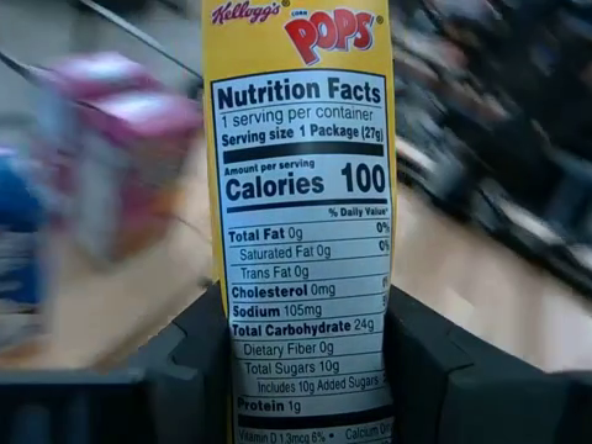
Let me know how far beyond the point at column 217, row 173 the point at column 79, row 84 sits along the viewing direction.
[A] 156 mm
[B] 276 mm
-> A
Quick one: depth of the point at column 176, row 361?
[A] 59 mm
[B] 94 mm
-> A
Tell me the distance between the camera and the point at column 498, row 189.
[A] 404 mm
[B] 249 mm
[C] 655 mm
-> C
So how far away from us is the point at column 405, row 422 in this picture?
[A] 42 mm
[B] 252 mm
[C] 77 mm
[D] 139 mm
-> C
What is the depth value of the point at column 275, row 154?
[A] 77 mm
[B] 125 mm
-> A
In this picture, how far from the camera is the point at column 238, row 147?
[A] 14 mm
[B] 78 mm
[C] 24 mm
[D] 44 mm
-> B
